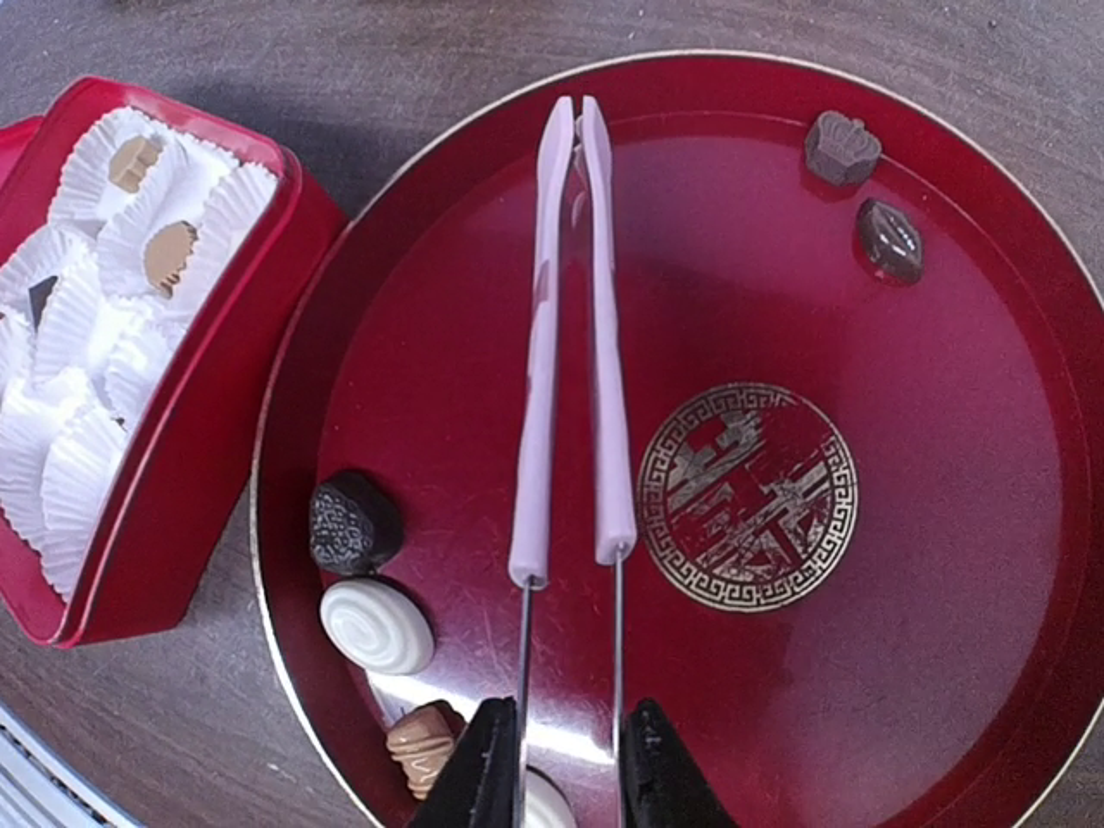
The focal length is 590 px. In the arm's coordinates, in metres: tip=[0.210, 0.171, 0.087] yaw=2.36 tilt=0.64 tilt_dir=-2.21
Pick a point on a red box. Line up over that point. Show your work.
Red box: pixel (185, 464)
Spot straight below the gripper: (597, 646)
Offset right in the image: about -0.124 m
Offset up in the image: about 0.052 m
Image right, in the arm's axes = (cos(yaw), sin(yaw)) = (cos(2.36), sin(2.36)) = (-0.710, 0.704)
Image up, in the arm's axes = (-sin(yaw), cos(yaw)) = (-0.704, -0.710)
Move = offset right * image right + offset up * image up = -0.124 * (-0.710, 0.704) + 0.052 * (-0.704, -0.710) = (0.051, -0.124) m
New position = tip + move = (0.210, 0.171) + (0.051, -0.124) = (0.261, 0.047) m
Length of the move = sqrt(0.051^2 + (-0.124)^2) = 0.134 m
Already lined up (within 0.02 m)? 0.134 >= 0.02, so no
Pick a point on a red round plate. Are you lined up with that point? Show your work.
Red round plate: pixel (865, 620)
Spot straight below the gripper: (597, 646)
Offset right in the image: about 0.085 m
Offset up in the image: about 0.003 m
Image right, in the arm's axes = (cos(yaw), sin(yaw)) = (cos(2.36), sin(2.36)) = (-0.710, 0.704)
Image up, in the arm's axes = (-sin(yaw), cos(yaw)) = (-0.704, -0.710)
Move = offset right * image right + offset up * image up = 0.085 * (-0.710, 0.704) + 0.003 * (-0.704, -0.710) = (-0.062, 0.058) m
New position = tip + move = (0.210, 0.171) + (-0.062, 0.058) = (0.148, 0.229) m
Length of the move = sqrt((-0.062)^2 + 0.058^2) = 0.085 m
Lined up (within 0.02 m)? 0.085 >= 0.02, so no
